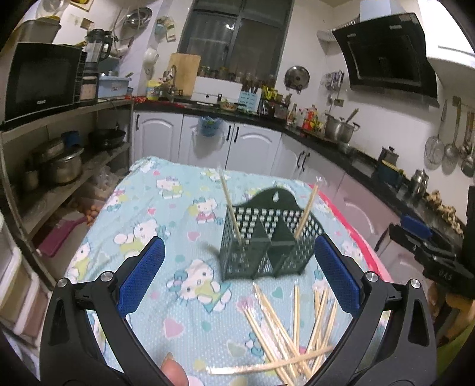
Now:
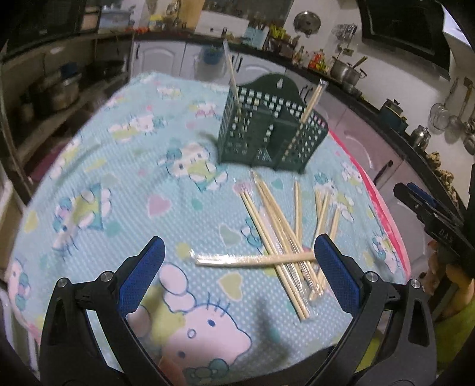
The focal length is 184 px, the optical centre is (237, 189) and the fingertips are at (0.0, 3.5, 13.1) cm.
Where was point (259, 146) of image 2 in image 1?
[259, 262]
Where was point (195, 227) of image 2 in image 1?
[206, 345]
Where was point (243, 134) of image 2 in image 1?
[243, 258]
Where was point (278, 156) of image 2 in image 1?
[277, 267]
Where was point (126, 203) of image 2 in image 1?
[145, 326]
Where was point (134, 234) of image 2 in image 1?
[156, 352]
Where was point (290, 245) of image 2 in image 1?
[288, 351]
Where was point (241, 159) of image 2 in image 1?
[243, 274]
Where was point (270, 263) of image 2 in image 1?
[270, 367]
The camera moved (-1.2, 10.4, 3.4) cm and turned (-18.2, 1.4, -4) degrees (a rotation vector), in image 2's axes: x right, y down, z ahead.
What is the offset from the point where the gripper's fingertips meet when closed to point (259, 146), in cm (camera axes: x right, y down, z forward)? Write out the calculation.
Same point in image 1: (259, 262)
Lens distortion: too large to triangulate
Depth by eye ≈ 29.6 cm
Right of the camera ≈ 3.7 cm
Down from the camera ≈ -7.1 cm
Offset = (right, down, depth) − fingertips = (3.7, -7.1, 29.6) − (0.0, 3.5, 13.1) = (3.7, -10.6, 16.5) cm
Is that point where the fingertips would close? no
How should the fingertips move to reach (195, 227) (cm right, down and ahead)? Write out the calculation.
Same point in image 1: (206, 345)
Lens distortion: too large to triangulate
Depth by eye ≈ 20.9 cm
Right of the camera ≈ -4.9 cm
Down from the camera ≈ 4.5 cm
Offset = (right, down, depth) − fingertips = (-4.9, 4.5, 20.9) − (0.0, 3.5, 13.1) = (-4.9, 1.0, 7.8) cm
Is that point where the fingertips would close? no
